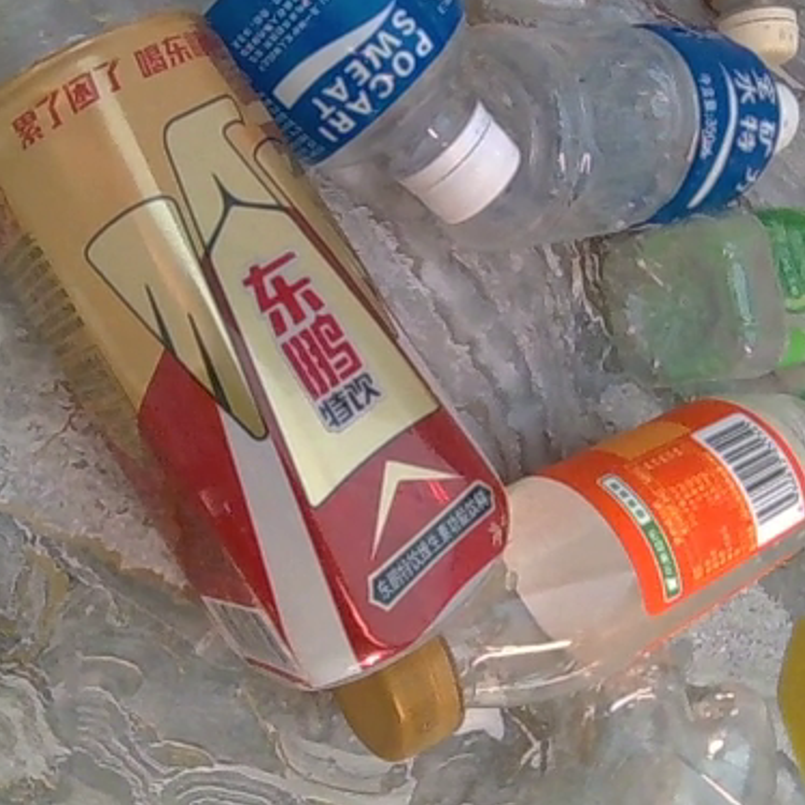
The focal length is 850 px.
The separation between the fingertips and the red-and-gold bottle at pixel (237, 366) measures 7.9 centimetres.
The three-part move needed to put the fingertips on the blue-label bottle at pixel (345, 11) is 0.5 centimetres to the left, 5.7 centimetres up and 13.8 centimetres forward.
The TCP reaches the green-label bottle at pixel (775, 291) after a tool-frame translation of 13.5 centimetres to the right, 3.1 centimetres down and 18.9 centimetres forward.
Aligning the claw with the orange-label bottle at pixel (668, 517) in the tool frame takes 8.2 centimetres to the right and 6.9 centimetres down.
